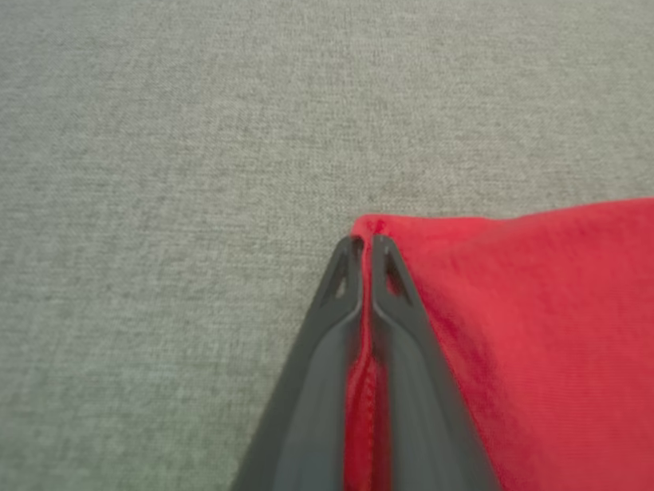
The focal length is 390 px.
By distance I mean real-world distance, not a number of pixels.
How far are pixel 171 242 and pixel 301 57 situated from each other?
82mm

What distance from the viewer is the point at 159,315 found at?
8.9 cm

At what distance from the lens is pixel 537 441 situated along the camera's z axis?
0.256 feet

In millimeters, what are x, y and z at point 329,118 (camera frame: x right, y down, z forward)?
(1, -40, 121)

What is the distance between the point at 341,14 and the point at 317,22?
0.012 meters

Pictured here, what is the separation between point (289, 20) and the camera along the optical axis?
0.493 ft

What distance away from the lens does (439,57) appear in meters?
0.139

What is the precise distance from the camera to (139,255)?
3.79 inches

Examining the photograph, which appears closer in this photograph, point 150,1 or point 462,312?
point 462,312

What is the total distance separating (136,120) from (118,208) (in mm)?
33

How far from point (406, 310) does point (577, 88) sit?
0.115 meters

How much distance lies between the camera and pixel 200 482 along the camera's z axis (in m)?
0.074

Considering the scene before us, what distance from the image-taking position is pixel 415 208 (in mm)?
104

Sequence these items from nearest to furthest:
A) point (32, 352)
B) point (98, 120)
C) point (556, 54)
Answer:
point (32, 352) < point (98, 120) < point (556, 54)

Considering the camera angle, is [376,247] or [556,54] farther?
[556,54]

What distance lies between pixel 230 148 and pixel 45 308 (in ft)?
0.196

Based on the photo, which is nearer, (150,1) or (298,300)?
(298,300)

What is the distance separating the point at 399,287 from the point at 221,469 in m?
0.049

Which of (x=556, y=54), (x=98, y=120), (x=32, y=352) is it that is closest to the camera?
(x=32, y=352)

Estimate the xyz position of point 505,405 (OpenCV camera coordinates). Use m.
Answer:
(0.038, 0.034, 0.082)

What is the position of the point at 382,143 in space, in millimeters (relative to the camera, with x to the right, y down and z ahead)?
(17, -31, 116)

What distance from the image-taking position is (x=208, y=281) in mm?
93

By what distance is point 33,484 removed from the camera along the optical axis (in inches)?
2.90
